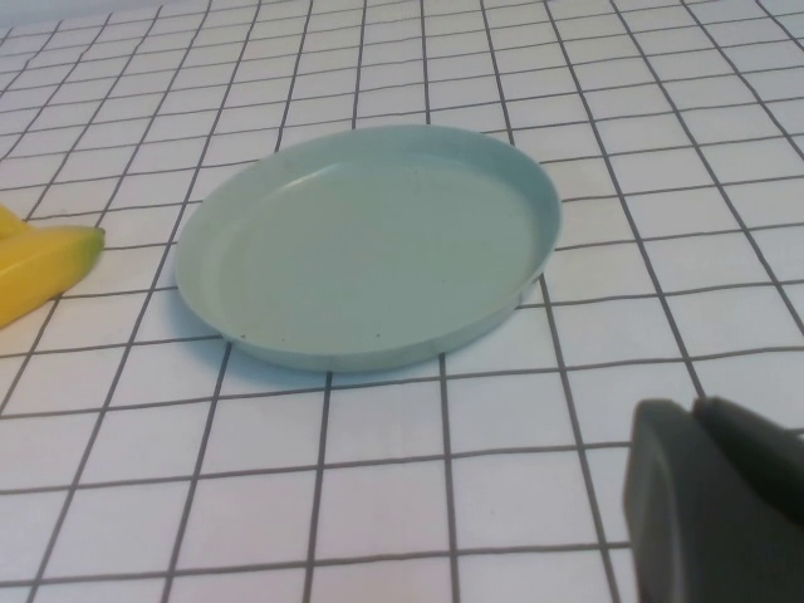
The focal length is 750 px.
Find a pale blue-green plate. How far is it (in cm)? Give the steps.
Position in the image: (364, 250)
Endpoints: (177, 281), (560, 218)
Span in the image = sqrt((560 - 177)^2 + (281 - 218)^2) = 388 px
Physical span ≈ 18.2 cm
Distance = focal length * physical span / span in the image = 750 * 18.2 / 388 = 35.2 cm
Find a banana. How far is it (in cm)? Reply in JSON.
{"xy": [43, 260], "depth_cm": 36.9}
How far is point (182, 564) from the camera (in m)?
0.260
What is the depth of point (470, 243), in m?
0.374
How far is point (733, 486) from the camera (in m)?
0.090
